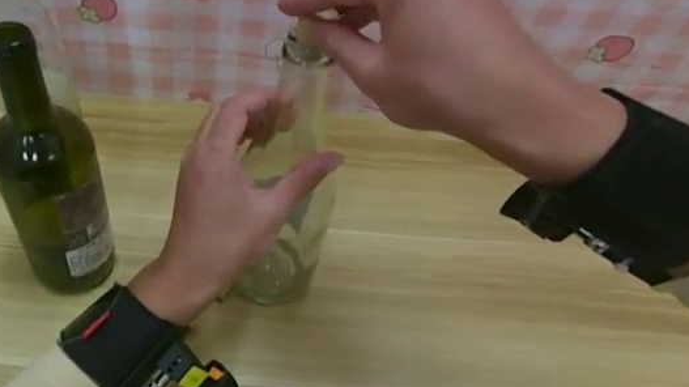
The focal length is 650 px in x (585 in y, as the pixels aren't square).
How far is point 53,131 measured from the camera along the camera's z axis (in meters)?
0.411

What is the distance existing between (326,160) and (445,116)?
6.17 inches

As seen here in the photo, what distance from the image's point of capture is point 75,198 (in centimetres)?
44.6

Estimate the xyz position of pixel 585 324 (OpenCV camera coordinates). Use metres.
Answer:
(0.200, 0.122, 0.612)

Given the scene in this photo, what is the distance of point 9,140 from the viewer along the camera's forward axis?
404mm

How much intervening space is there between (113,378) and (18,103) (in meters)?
0.196

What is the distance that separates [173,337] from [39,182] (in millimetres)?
152

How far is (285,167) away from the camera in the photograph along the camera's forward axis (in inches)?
17.35

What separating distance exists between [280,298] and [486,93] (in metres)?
0.365

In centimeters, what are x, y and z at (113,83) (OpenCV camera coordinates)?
(-26.0, -13.8, 70.4)

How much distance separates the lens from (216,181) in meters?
0.396

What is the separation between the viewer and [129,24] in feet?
2.066

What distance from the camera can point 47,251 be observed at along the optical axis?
1.586 ft

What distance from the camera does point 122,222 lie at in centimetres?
61.1

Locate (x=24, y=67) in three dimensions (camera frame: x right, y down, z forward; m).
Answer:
(-0.191, -0.084, 0.363)

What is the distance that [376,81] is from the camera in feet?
0.972
